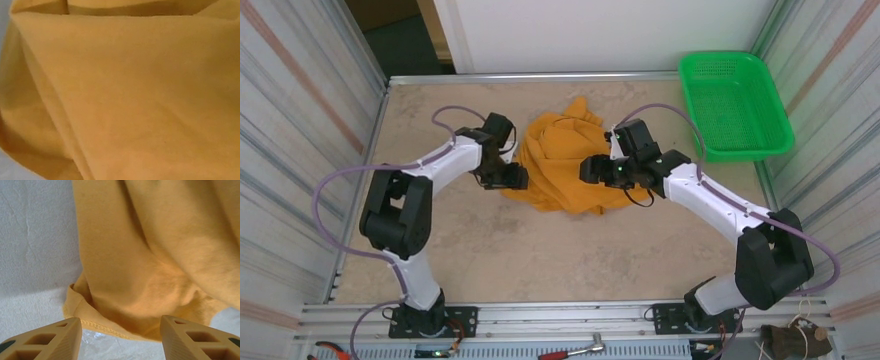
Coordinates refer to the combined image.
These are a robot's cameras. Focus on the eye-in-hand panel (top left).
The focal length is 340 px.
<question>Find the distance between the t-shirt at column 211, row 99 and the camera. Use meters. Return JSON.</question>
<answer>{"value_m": 0.157}</answer>
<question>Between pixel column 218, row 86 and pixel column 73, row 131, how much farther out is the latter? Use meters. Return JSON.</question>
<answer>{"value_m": 0.051}</answer>
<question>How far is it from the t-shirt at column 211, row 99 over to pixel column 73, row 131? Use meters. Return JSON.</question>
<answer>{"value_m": 0.088}</answer>
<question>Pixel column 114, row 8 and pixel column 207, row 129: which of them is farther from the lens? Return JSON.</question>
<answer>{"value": "pixel column 114, row 8"}</answer>
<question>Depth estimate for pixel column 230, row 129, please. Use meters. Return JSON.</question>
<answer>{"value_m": 0.154}</answer>
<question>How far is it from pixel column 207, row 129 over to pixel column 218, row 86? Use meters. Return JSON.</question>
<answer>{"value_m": 0.020}</answer>
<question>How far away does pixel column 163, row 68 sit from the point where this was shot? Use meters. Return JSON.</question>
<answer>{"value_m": 0.164}</answer>
